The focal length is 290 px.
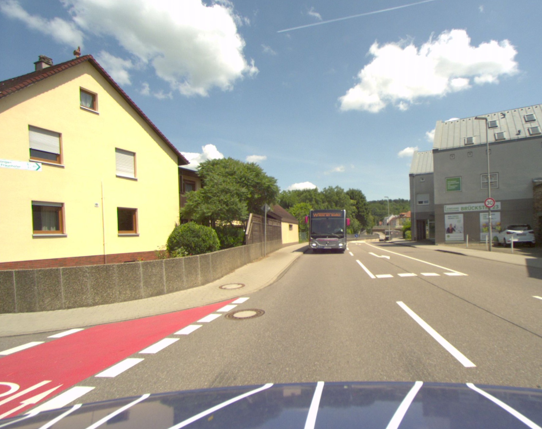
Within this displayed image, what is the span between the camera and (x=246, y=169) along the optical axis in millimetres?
15546

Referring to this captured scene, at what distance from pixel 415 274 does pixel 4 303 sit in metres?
11.3

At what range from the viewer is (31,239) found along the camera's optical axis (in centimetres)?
1192

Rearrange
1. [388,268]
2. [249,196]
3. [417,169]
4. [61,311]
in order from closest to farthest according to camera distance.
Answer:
[61,311] → [388,268] → [249,196] → [417,169]

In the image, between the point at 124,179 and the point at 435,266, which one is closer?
the point at 435,266

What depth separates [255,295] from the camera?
8.19 m

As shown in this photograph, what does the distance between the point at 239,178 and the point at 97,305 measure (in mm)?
8736

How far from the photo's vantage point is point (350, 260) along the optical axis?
593 inches

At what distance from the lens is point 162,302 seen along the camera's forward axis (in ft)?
26.4

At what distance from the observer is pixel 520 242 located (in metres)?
16.6

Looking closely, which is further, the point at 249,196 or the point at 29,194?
the point at 249,196

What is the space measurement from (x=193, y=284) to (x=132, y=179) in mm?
8756

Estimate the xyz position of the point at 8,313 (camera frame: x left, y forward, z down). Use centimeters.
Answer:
(589, 773, 233)

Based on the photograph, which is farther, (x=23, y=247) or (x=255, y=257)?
(x=255, y=257)

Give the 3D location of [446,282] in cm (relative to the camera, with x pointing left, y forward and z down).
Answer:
(-529, 783, 203)

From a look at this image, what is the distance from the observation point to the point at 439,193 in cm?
2384

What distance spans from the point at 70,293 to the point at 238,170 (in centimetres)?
932

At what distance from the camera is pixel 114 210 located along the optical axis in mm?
14513

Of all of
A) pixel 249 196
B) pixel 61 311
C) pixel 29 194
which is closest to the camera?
pixel 61 311

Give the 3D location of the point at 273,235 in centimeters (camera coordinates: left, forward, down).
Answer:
(-41, 2093, 155)

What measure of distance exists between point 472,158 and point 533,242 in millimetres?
9071

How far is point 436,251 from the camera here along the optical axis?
18456 millimetres

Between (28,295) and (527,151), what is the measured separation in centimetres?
2919
